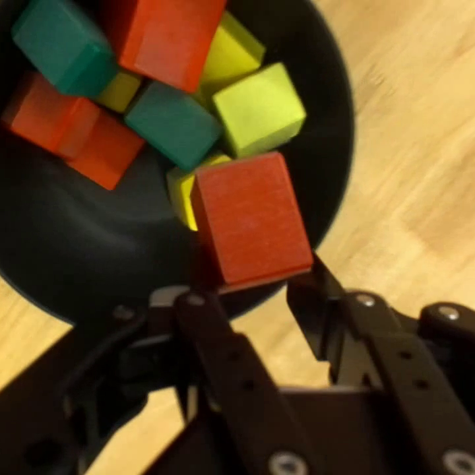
Input: Can you tell whether the dark green cube at pixel x=175, y=121 is broader than 4 centimetres?
Output: no
Input: how long is the thing, the dark green cube at pixel x=175, y=121
[centimetres]
Output: approximately 4.0 centimetres
Input: Which one is deeper in the image, the red cube at pixel x=169, y=39 or the bowl?
Output: the bowl
Input: the depth at the light yellow cube at pixel x=262, y=109? [centimetres]
Output: approximately 21.8 centimetres
